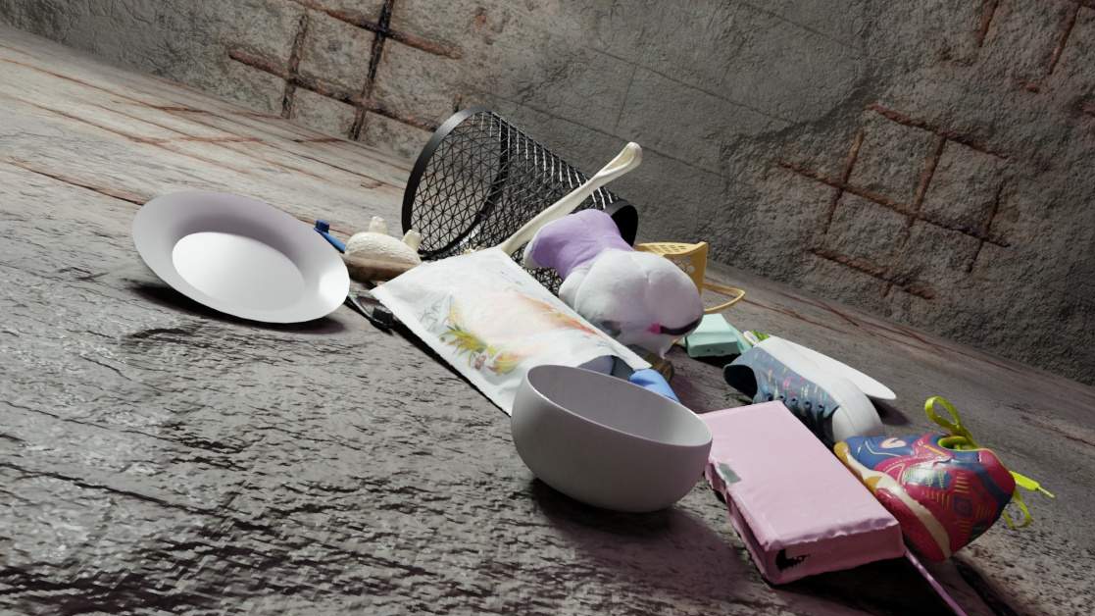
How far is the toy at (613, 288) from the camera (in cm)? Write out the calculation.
Endpoints: (560, 216), (687, 335)
Actual span ≈ 18.2 cm
Span in pixels = √((687 - 560)² + (335 - 216)²) = 174 px
Focal length ≈ 900 px
Distance from the camera = focal length · actual span / span in pixels = 900 · 18.2 / 174 = 94.1 cm
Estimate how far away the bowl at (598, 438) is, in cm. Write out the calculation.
Endpoints: (512, 408), (703, 471)
Actual span ≈ 13.3 cm
Span in pixels = √((703 - 512)² + (471 - 408)²) = 201 px
Distance from the camera = focal length · actual span / span in pixels = 900 · 13.3 / 201 = 59.6 cm
